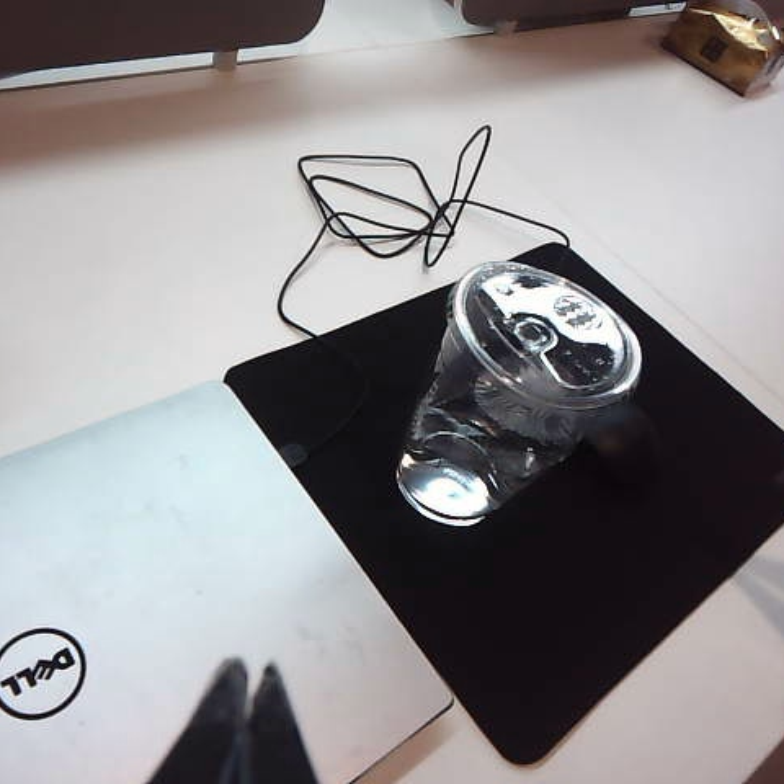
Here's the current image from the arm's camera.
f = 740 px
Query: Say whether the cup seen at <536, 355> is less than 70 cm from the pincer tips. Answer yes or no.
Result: Yes
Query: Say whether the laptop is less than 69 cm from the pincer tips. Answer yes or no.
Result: Yes
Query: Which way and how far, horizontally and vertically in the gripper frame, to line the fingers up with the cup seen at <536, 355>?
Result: Right 10.5 cm; down 7.1 cm
